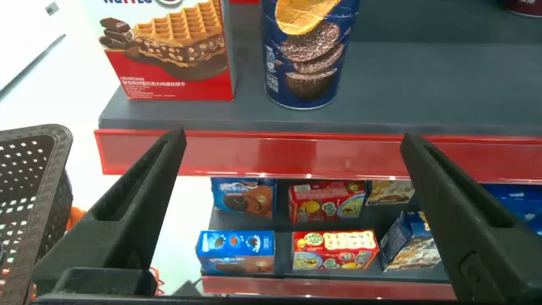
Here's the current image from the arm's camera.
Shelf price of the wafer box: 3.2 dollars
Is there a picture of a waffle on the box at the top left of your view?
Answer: Yes, the box shows a waffle-like wafer with chocolate.
Are the camera and the blue can @ [306, 51] separated by more than 40 cm?
Answer: no
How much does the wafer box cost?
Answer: 3.2 dollars
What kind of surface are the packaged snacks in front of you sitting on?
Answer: Dark grey shelves with red edges
Estimate the depth separation of the spot at [471, 84] relative to the spot at [124, 270]. Give it in cm.
Answer: about 19.3 cm
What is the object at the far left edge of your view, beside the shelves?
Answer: It is a dark basket with holes in its side.
